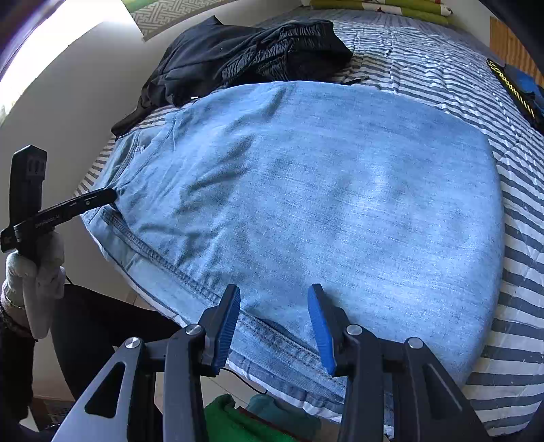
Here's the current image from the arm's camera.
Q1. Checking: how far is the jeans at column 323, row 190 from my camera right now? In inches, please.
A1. The depth of the jeans at column 323, row 190 is 5 inches.

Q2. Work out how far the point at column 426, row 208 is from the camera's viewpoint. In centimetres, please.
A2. The camera is separated from the point at column 426, row 208 by 10 centimetres.

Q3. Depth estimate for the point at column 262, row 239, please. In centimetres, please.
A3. The point at column 262, row 239 is at a depth of 14 centimetres.

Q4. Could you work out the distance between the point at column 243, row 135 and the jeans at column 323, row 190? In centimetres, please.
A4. In the real scene, the point at column 243, row 135 and the jeans at column 323, row 190 are separated by 9 centimetres, point to point.

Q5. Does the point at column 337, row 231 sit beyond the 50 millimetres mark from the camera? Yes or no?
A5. Yes

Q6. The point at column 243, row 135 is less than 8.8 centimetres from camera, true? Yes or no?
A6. No

